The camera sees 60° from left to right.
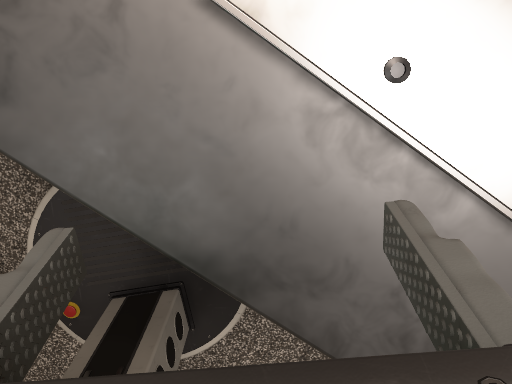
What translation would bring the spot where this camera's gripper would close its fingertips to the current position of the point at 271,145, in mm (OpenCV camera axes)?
(29, -76, 400)

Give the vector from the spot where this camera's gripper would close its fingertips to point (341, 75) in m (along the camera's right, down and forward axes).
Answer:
(0.108, -0.152, 0.354)

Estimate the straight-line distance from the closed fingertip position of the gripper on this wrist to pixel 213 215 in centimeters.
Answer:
43.2

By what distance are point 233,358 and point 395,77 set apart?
4.060 feet

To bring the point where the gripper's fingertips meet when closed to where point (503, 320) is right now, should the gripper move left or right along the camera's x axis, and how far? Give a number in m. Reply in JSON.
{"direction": "right", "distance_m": 0.063}

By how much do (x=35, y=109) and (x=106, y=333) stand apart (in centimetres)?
58.3

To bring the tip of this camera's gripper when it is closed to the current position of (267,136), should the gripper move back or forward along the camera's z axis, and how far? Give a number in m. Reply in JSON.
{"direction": "forward", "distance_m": 0.397}

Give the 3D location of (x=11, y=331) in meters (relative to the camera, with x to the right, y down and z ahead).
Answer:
(-0.064, 0.036, 0.116)

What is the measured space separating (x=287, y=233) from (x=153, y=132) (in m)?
0.218

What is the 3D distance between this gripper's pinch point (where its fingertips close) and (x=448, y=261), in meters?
0.075

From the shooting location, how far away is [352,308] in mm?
629

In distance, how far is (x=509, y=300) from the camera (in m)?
0.104

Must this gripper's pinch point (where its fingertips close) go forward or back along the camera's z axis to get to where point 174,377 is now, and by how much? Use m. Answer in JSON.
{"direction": "back", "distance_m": 0.090}

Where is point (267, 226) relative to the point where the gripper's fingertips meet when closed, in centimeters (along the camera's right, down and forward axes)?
(2.4, 2.9, 43.2)

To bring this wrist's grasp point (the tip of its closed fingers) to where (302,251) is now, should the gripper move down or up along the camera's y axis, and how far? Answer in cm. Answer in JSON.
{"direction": "down", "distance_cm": 6.4}

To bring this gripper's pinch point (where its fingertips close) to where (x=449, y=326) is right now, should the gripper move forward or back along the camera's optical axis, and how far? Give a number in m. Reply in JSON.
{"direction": "back", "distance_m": 0.058}

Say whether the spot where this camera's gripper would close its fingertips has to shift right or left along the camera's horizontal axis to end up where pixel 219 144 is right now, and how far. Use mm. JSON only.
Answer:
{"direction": "left", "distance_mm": 37}

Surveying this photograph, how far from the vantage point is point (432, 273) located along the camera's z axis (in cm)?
11.7

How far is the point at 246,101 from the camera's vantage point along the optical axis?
548 millimetres

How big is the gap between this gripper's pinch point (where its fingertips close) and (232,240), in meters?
0.443
